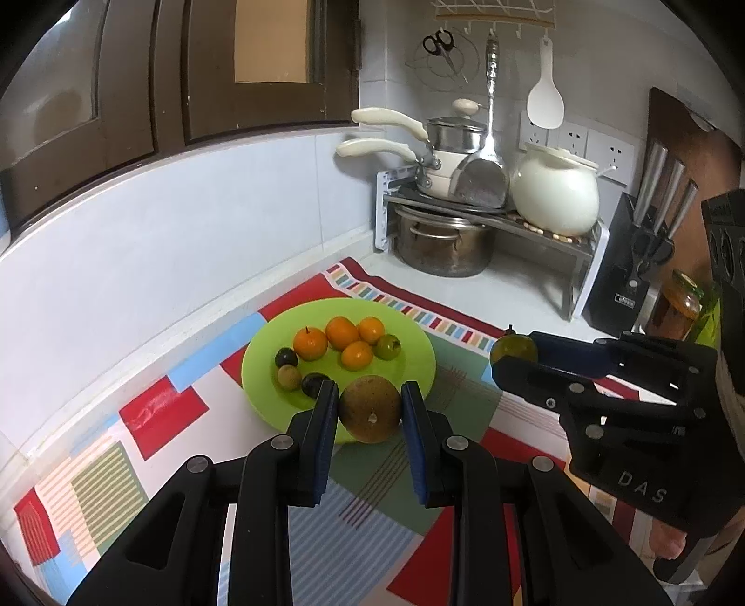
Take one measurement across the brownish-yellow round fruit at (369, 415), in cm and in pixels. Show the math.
Actual span ≈ 2.8 cm
Edges: (369, 375), (369, 443)
Apparent span = 443 - 375 = 68 px
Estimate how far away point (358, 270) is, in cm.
49.5
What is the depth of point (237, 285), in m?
0.364
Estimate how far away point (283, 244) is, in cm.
40.6
